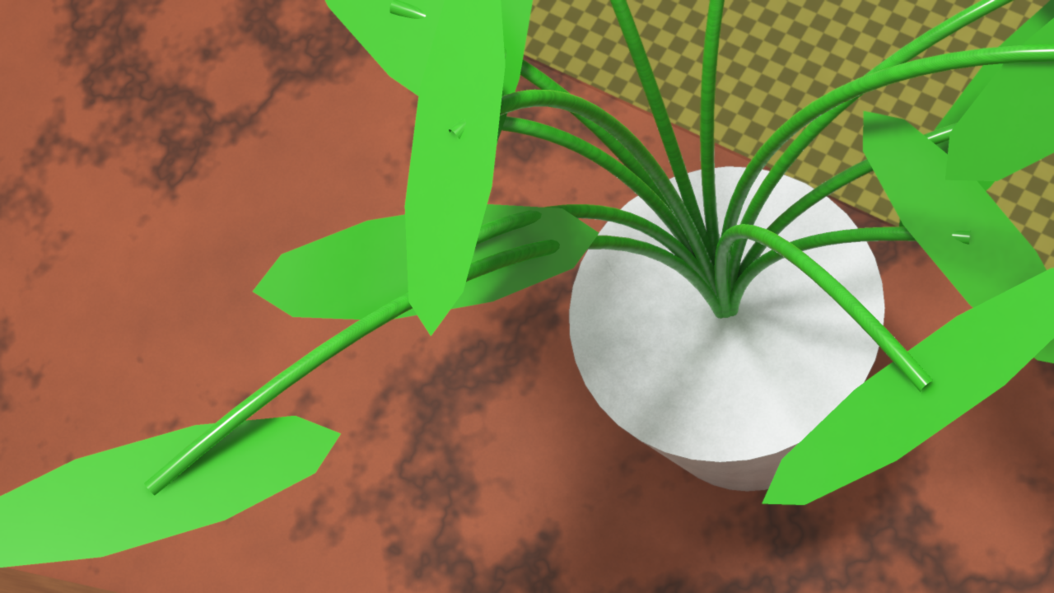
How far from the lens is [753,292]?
23.91 inches

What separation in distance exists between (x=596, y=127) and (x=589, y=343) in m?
0.13

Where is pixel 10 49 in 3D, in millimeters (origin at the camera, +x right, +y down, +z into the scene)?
(-233, -111, 822)

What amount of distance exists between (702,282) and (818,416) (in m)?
0.06

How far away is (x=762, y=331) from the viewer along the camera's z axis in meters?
0.60

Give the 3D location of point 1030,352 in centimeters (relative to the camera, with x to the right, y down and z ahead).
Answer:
(11.1, 1.2, 40.1)

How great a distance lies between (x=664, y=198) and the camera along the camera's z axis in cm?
53.4

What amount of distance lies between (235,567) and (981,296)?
0.33 meters

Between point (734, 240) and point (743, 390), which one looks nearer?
point (734, 240)

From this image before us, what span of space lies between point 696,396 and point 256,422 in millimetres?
201

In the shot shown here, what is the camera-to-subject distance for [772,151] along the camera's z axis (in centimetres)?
48.2

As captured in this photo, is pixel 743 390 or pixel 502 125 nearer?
pixel 502 125

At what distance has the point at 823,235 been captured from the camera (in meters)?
0.53

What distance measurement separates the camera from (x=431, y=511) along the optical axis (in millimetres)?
702

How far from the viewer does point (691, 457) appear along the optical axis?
0.59m

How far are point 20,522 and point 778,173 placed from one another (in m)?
0.23

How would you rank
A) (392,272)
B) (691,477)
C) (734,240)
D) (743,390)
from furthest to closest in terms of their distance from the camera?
(691,477) > (743,390) > (734,240) > (392,272)

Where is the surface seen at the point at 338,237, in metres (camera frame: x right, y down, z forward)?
(-0.048, -0.015, 0.468)

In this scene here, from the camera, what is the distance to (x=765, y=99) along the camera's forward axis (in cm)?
147.9

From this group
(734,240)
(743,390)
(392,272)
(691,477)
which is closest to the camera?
(392,272)

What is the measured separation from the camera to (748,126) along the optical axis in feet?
4.83

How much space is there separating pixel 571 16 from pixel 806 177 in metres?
0.25
